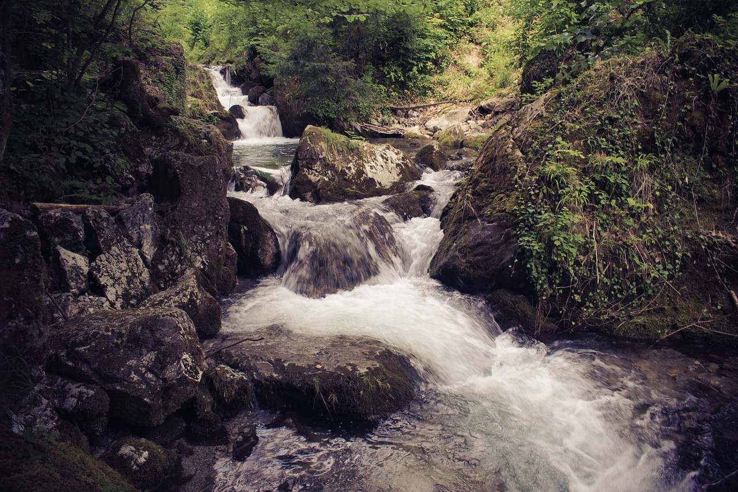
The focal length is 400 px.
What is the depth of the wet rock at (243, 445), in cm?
354.3
